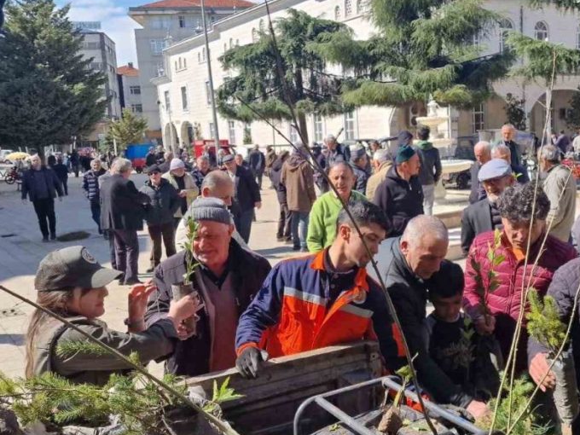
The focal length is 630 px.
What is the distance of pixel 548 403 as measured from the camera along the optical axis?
218 centimetres

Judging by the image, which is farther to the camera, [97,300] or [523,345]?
[523,345]

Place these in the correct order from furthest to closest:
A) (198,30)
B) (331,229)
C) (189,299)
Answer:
(198,30) > (331,229) > (189,299)

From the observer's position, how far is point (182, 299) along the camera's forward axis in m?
2.70

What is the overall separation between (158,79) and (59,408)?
201 ft

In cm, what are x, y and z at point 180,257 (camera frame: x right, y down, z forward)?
(-59, 22, 350)

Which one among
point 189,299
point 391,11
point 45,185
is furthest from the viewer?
point 391,11

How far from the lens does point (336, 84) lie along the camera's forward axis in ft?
86.6

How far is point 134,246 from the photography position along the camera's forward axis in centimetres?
926

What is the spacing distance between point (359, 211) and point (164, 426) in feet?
5.02

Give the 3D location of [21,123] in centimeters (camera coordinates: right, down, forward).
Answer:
(-1352, -479, 3367)

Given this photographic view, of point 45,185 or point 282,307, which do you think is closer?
point 282,307

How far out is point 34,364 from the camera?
2.39 metres

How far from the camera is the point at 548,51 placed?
57.8 feet

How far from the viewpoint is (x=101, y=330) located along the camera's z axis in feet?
7.77

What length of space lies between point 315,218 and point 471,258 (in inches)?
133

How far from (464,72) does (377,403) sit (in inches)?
909

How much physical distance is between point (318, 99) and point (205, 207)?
24535 millimetres

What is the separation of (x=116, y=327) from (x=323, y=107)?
22.3 metres

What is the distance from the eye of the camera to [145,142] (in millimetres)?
54036

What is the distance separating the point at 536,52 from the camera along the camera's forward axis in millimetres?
17916

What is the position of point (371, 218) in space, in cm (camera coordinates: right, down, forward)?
(39, 1, 296)

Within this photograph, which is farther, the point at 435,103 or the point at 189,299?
the point at 435,103
